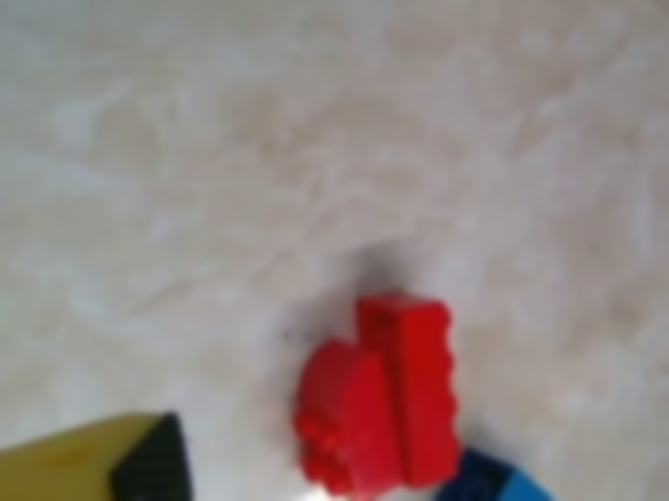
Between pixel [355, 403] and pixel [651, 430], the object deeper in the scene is pixel [651, 430].
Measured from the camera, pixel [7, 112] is 0.25 m away.
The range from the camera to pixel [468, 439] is 0.34 m.
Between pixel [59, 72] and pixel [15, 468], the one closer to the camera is pixel [15, 468].
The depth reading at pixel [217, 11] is 0.28 m.
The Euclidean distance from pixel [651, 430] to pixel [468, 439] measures 0.11 m.
